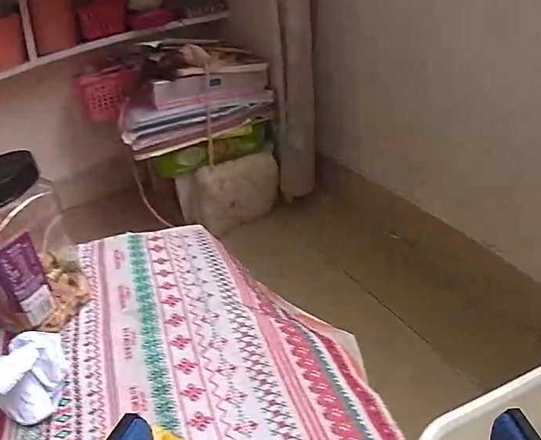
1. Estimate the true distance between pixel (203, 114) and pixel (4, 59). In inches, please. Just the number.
20.1
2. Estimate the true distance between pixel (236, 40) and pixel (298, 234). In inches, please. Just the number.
19.8
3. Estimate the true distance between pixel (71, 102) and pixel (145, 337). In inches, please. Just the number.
39.3
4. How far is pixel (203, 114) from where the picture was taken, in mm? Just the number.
986
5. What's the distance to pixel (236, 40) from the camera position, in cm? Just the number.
113.8
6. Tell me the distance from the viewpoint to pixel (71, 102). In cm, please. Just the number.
121.1
